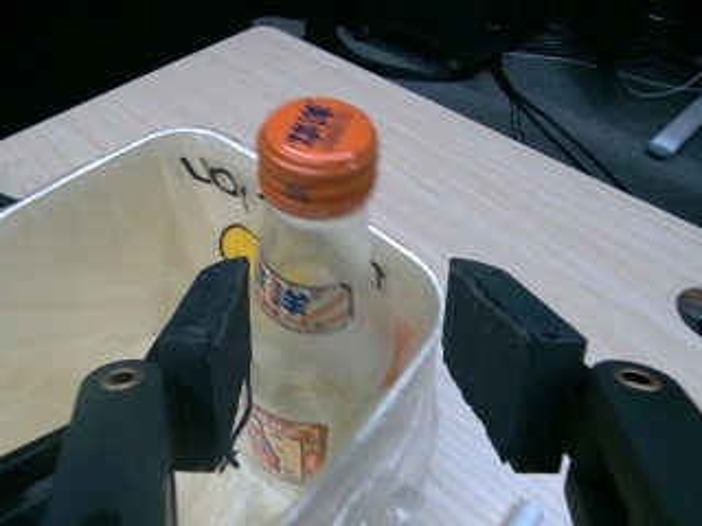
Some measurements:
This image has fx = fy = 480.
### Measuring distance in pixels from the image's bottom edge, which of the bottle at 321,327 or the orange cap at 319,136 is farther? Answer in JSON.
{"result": "the orange cap"}

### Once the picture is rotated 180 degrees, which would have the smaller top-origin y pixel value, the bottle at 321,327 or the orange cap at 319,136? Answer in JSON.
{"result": "the bottle"}

